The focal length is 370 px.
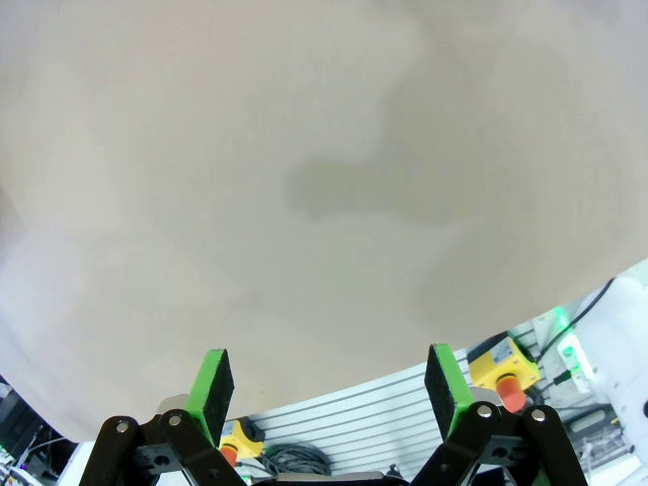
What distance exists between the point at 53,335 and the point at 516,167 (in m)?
0.561

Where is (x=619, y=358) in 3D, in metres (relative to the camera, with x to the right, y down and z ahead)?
(0.356, 0.131, 0.326)

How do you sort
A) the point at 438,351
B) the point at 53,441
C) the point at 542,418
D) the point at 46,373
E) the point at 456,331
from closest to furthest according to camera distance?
the point at 542,418, the point at 438,351, the point at 456,331, the point at 46,373, the point at 53,441

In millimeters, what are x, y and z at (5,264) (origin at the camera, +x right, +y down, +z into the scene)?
(-415, 19, 349)

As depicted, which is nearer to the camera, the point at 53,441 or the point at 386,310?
the point at 386,310

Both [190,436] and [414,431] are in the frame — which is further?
[414,431]

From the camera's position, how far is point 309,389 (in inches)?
14.29

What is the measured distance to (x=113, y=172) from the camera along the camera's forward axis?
271 mm

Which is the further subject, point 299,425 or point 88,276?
point 299,425

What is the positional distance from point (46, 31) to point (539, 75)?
394 millimetres

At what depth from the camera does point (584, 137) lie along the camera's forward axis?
210 mm

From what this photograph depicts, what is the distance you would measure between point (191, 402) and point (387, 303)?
0.216m

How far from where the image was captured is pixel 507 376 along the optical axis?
423 millimetres

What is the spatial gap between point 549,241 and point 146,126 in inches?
12.84

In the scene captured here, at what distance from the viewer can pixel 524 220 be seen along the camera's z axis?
0.248 metres

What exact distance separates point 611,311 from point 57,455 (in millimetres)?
3901

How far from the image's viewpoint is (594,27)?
0.558 ft

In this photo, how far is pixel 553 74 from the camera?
0.638 feet

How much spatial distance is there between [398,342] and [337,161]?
0.170 m

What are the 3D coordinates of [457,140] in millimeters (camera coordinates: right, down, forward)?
(90, -74, 228)

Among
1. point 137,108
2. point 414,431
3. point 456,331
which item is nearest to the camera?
point 137,108

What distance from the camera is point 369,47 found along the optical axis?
0.207 meters

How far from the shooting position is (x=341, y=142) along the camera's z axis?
24.0 cm
